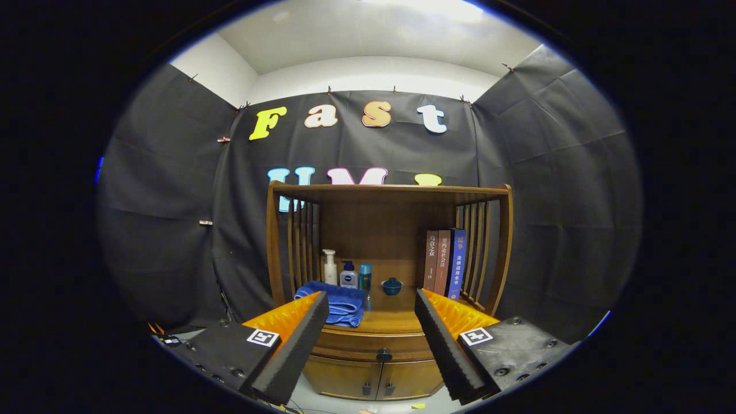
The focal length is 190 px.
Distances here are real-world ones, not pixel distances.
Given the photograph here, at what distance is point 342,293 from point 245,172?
1137mm

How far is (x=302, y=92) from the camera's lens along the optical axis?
1.19 metres

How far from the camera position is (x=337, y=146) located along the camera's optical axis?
3.724 feet

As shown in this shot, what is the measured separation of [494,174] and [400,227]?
893 mm

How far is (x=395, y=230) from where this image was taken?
2.339 feet

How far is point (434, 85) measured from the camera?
123.1 centimetres

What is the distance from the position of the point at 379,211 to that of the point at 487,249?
0.42 m

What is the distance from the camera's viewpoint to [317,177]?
1.11 metres

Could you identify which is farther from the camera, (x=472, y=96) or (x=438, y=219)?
(x=472, y=96)

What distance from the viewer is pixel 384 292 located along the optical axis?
2.055ft

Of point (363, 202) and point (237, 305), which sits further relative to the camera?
point (237, 305)

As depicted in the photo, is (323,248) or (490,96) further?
(490,96)

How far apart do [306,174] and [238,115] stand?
978mm

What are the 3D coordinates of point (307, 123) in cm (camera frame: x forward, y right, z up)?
(113.9, -46.5, 74.9)

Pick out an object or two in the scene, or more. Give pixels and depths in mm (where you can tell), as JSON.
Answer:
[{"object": "drawer", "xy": [374, 345], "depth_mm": 342}, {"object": "blue towel", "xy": [342, 305], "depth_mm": 419}, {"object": "small blue pot", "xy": [392, 286], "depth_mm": 583}, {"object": "countertop", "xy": [391, 323], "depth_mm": 406}, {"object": "cabinet", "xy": [379, 368]}]

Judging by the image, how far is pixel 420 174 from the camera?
3.725 ft

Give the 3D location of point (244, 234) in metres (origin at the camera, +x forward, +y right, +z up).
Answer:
(1.035, -0.852, -0.149)

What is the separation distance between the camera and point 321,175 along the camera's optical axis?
3.658ft
